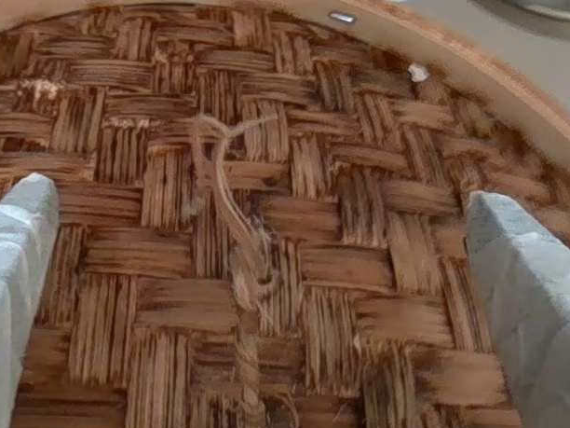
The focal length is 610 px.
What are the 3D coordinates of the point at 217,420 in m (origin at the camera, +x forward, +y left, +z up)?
(0.135, 0.016, -0.047)

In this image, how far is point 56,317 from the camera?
0.451 feet

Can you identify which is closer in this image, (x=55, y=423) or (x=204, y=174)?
(x=55, y=423)

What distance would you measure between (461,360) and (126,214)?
0.10 meters

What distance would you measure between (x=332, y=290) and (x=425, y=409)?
37 mm

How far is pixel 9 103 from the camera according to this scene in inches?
6.86

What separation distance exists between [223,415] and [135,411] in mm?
20

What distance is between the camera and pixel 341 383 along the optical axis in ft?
0.48

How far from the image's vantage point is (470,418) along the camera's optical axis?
6.02 inches

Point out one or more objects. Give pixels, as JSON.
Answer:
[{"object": "lid", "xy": [176, 254]}]

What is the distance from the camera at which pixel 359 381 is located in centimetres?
14.9

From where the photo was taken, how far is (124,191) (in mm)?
162

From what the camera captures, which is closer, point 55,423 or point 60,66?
point 55,423

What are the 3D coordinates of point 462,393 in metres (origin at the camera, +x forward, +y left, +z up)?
(0.155, -0.043, -0.045)

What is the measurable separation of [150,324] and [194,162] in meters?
0.05

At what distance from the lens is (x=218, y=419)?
0.444 feet

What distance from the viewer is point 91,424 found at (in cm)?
12.8
